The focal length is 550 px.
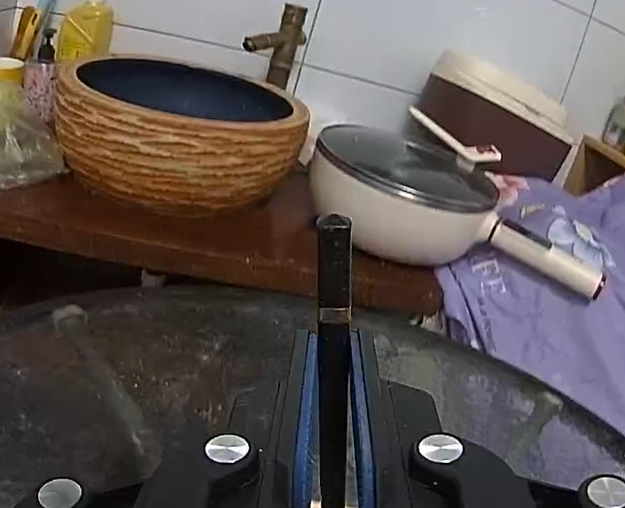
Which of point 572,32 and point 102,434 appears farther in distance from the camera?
point 572,32

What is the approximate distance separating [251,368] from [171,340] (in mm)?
80

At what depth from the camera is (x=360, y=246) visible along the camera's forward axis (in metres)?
0.753

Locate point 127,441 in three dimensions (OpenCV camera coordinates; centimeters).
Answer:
(-14.1, 14.5, 38.3)

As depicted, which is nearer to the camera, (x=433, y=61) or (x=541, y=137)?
(x=541, y=137)

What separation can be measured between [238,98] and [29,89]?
0.366 meters

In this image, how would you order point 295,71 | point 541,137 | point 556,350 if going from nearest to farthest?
point 556,350 < point 541,137 < point 295,71

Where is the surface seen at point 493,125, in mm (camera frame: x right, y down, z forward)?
(305, -214, 864)

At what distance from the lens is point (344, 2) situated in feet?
3.156

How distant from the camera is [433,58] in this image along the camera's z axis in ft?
3.404

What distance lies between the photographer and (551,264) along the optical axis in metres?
0.702

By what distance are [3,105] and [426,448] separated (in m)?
0.765

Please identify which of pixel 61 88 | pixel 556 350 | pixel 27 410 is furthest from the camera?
pixel 556 350

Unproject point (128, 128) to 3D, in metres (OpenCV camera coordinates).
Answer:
(-0.220, -0.144, 0.607)

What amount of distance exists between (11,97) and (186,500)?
0.779 m

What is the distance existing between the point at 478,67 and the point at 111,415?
78.7 cm

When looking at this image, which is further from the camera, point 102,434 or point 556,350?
point 556,350

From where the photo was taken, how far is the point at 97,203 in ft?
2.241

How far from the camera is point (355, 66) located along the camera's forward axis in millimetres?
1028

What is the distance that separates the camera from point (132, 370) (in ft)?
1.484

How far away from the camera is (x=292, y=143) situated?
28.39 inches

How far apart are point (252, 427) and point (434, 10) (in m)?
1.066

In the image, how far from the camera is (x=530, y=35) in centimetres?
103.5
